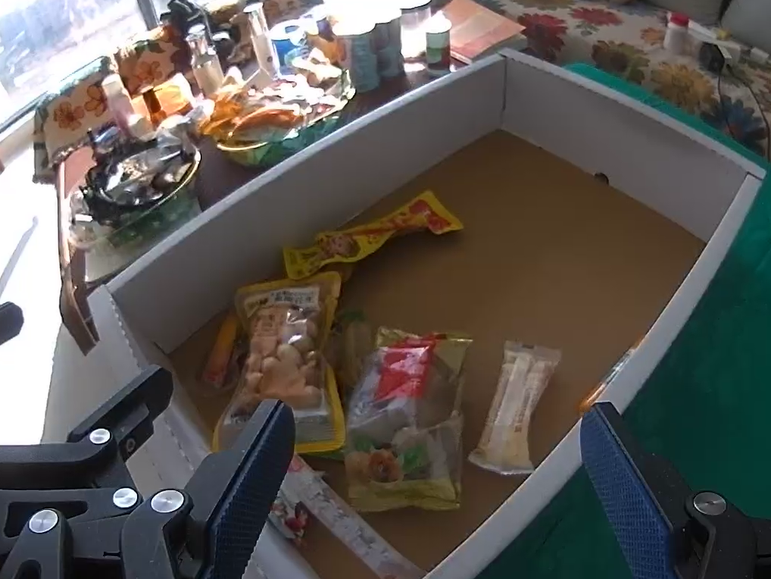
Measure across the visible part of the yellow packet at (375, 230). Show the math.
True size ~ 16.1 cm
Opposite edges: (284, 259), (446, 209)
Apparent size = sqrt((446 - 284)**2 + (259 - 209)**2) = 170 px
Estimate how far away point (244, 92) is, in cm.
63.2
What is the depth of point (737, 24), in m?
0.927
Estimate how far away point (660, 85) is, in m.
0.817
